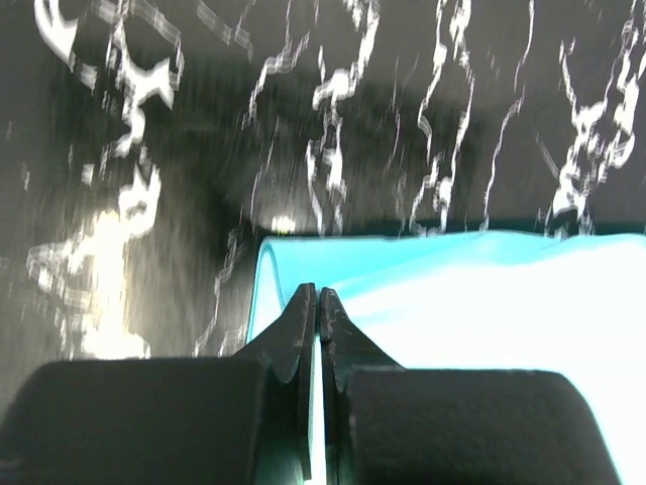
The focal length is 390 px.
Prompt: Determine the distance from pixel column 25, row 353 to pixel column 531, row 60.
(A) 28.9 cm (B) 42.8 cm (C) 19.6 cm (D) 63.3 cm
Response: A

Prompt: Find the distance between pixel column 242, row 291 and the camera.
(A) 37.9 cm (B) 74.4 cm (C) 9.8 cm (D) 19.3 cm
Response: D

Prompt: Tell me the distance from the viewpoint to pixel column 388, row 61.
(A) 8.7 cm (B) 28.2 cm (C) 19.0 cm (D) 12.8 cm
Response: C

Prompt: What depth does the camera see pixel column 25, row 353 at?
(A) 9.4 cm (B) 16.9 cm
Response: B

